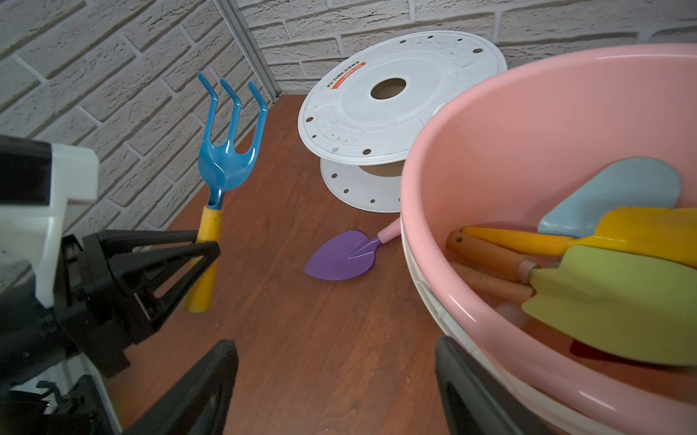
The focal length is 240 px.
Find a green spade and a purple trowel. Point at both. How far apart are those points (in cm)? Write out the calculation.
Green spade: at (611, 301), depth ≈ 16.3 cm
Purple trowel: at (339, 255), depth ≈ 35.4 cm
Difference in the image plane ≈ 17.9 cm
Depth difference = 35.4 − 16.3 = 19.1 cm
Distance = √(difference in the image plane² + depth difference²) = √(17.9² + 19.1²) = 26.2 cm
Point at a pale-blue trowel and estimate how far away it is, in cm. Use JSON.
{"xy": [618, 192], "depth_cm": 19.7}
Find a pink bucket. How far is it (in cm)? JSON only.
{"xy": [490, 150], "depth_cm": 22.3}
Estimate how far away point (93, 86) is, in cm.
48.7
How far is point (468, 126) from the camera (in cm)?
20.2
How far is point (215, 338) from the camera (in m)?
0.363
